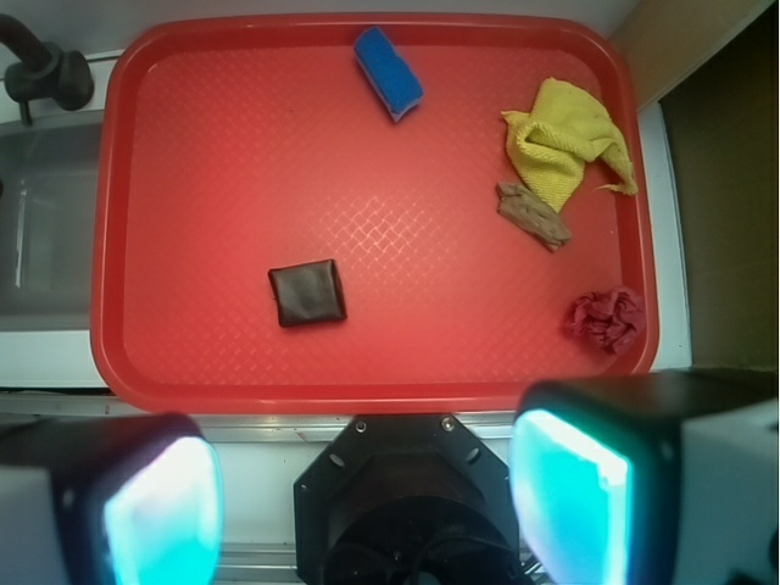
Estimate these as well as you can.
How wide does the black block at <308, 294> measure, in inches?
2 inches
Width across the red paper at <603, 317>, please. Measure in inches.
2 inches
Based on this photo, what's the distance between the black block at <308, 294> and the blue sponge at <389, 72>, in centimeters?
18 centimeters
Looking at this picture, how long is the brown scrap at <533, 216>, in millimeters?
63 millimeters
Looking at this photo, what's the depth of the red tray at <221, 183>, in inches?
12 inches
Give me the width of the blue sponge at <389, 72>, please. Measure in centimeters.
3 centimeters
